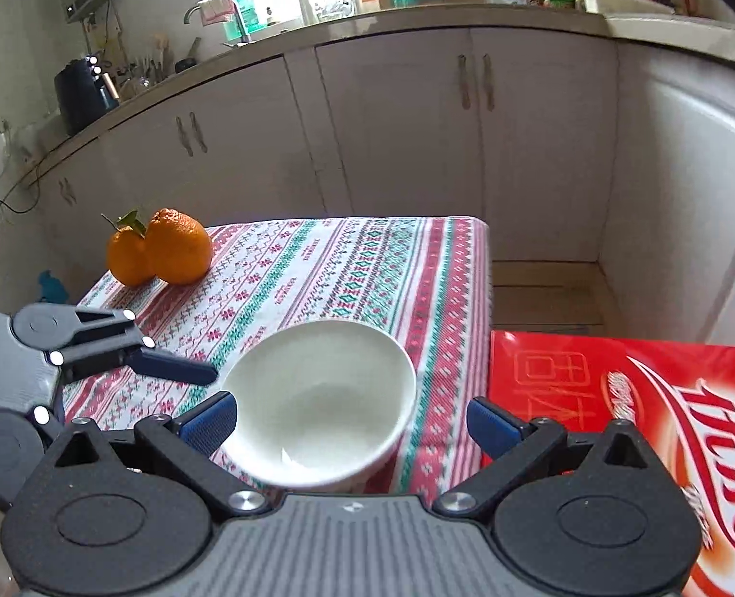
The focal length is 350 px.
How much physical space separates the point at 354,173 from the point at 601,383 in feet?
2.841

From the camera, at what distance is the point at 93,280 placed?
1.529 m

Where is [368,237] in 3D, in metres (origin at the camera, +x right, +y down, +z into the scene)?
(0.002, -0.068, 0.392)

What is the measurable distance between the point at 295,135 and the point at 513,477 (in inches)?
39.14

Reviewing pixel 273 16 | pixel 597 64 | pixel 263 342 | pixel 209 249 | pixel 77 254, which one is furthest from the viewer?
pixel 77 254

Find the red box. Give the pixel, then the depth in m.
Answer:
(630, 393), 0.198 m

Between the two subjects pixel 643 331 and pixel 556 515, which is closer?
pixel 556 515

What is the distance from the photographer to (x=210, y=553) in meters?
0.036

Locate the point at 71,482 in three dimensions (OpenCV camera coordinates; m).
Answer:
(-0.053, 0.033, 0.041)

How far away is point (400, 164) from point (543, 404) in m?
0.816

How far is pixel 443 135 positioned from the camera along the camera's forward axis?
82.7 centimetres

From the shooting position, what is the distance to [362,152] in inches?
35.61

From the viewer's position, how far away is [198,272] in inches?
14.90

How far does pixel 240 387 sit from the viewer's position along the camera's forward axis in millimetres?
199

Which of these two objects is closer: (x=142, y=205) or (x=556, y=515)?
(x=556, y=515)

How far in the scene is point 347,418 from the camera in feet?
0.713

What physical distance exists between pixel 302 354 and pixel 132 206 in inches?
52.92

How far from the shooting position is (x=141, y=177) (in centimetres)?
105.7
